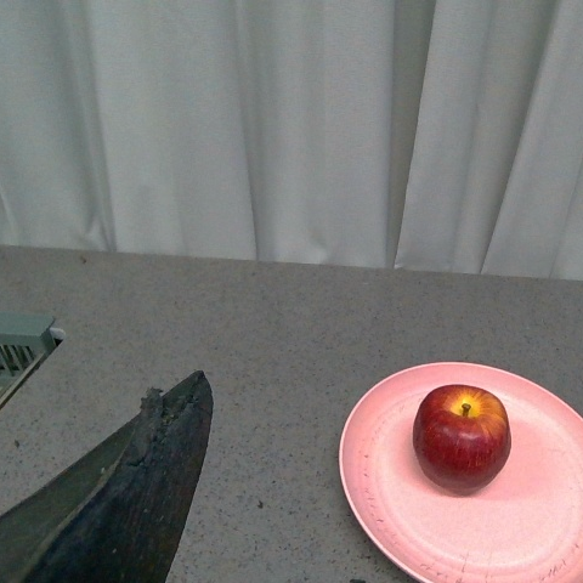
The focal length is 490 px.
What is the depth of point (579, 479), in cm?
40.3
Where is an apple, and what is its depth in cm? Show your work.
Pixel: (459, 425)
Edges: (462, 385), (462, 493)
Span in the image = 493 - 385 = 108 px
Physical span ~ 8.3 cm
Depth = focal length * physical span / span in the image = 490 * 8.3 / 108 = 37.7 cm
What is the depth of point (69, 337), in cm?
54.7
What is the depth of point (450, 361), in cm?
54.1
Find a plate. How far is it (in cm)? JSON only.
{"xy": [547, 522], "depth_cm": 37.4}
